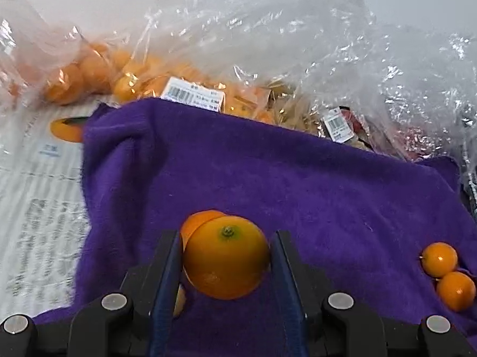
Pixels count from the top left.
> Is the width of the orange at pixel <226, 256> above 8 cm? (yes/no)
No.
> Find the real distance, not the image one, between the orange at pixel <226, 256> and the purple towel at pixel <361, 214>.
About 20.5 cm.
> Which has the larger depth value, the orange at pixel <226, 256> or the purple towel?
The purple towel.
